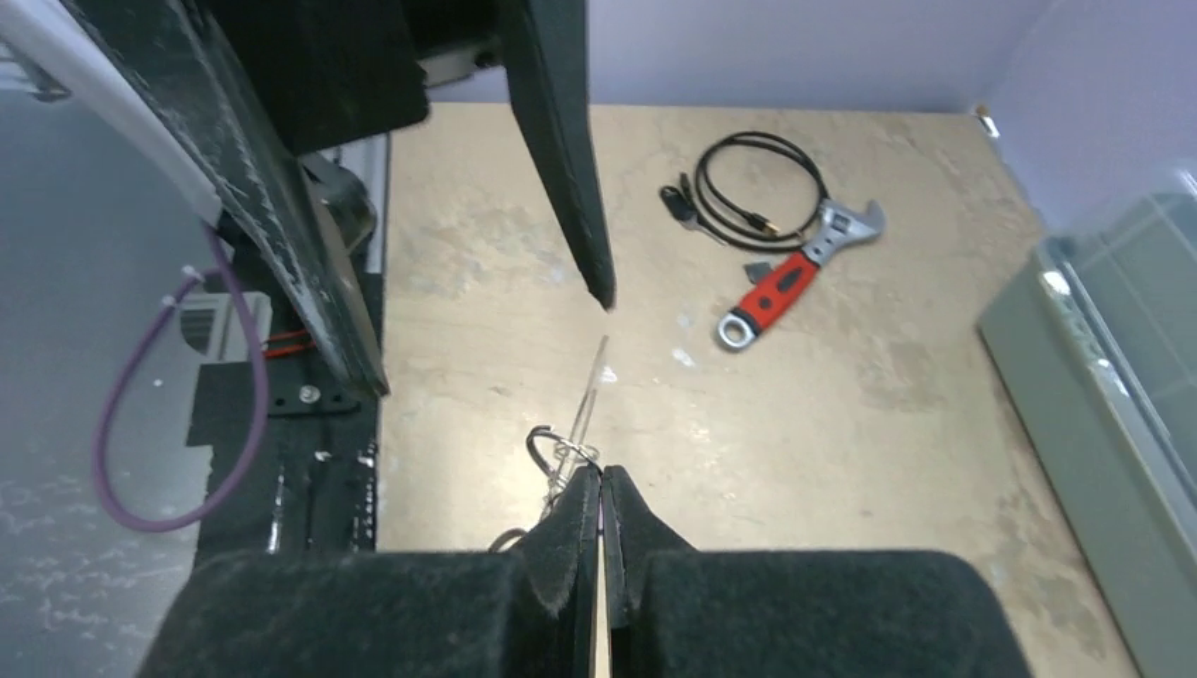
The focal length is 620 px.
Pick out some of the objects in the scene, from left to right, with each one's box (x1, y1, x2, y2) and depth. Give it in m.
black cable: [675, 131, 829, 254], 0.614 m
red adjustable wrench: [716, 199, 886, 352], 0.618 m

